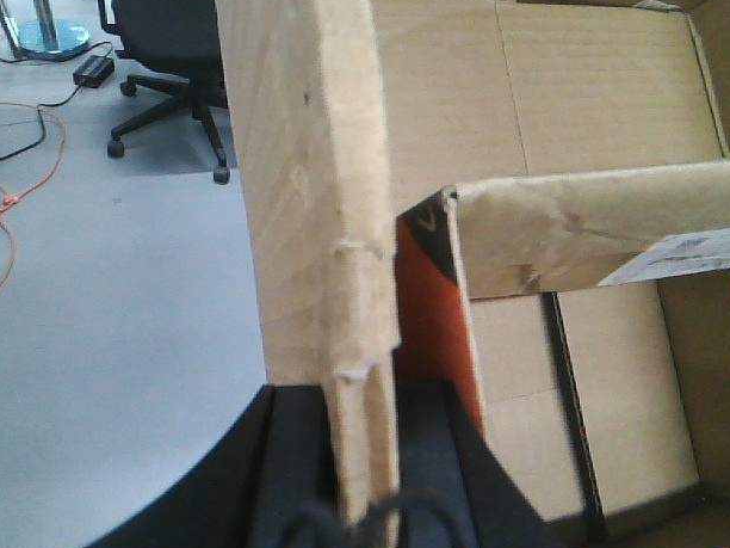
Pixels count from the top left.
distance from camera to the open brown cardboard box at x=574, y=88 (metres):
0.348
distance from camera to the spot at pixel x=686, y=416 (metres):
0.346
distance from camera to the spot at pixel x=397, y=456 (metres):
0.085
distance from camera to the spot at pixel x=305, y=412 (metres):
0.094
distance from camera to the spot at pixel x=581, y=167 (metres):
0.341
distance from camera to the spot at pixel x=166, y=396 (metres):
1.300
